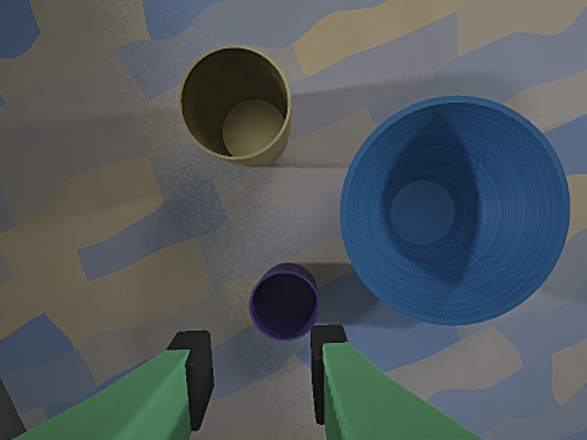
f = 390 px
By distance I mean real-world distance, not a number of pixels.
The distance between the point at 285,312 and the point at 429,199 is 15cm.
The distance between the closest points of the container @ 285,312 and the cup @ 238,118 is 8cm.
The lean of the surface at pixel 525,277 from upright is 24 deg.
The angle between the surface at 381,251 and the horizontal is 57 deg.
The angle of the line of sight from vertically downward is 2 deg.
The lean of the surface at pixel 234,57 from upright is 2 deg.
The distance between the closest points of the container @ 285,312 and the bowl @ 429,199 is 4cm.
